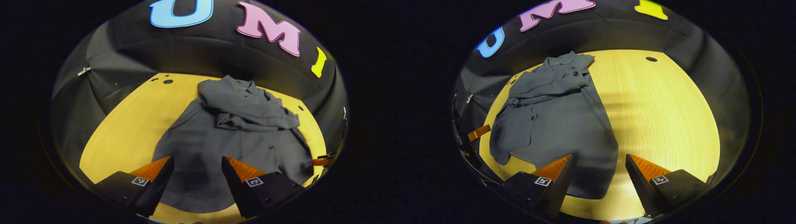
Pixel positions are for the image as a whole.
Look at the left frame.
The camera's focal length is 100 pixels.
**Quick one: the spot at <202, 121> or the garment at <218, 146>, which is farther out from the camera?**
The spot at <202, 121>

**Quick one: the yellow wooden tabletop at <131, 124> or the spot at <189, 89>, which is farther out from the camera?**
The spot at <189, 89>

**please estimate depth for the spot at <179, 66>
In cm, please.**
50.9 cm

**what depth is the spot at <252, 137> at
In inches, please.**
9.2 in

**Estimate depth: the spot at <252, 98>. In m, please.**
0.408 m

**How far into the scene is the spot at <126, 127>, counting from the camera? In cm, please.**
23.8 cm

